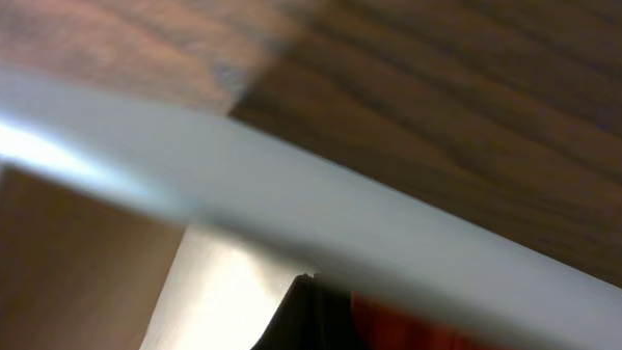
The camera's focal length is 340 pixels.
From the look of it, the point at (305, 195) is five inches from the camera.
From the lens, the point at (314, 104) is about five inches away.
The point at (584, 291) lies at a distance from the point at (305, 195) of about five inches.
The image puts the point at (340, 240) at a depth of five inches.
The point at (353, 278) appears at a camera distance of five inches.
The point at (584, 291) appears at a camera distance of five inches.
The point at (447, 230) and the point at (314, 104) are three inches apart.
